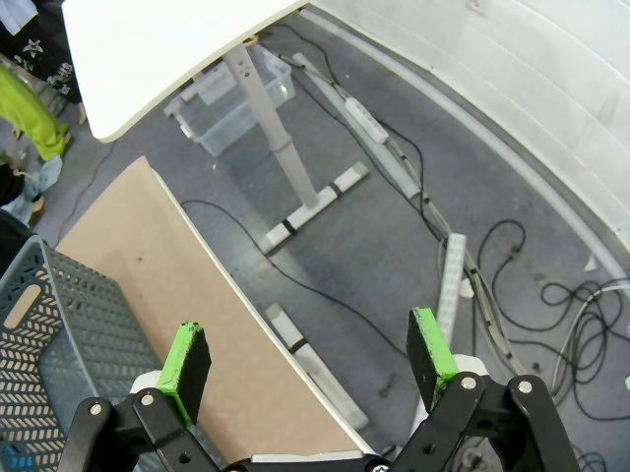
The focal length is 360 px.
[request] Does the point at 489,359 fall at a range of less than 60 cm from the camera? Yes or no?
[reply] No.
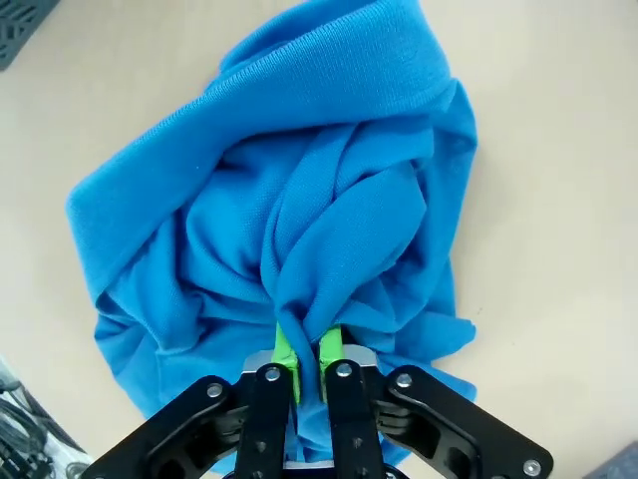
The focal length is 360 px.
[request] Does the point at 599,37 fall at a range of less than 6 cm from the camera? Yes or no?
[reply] No.
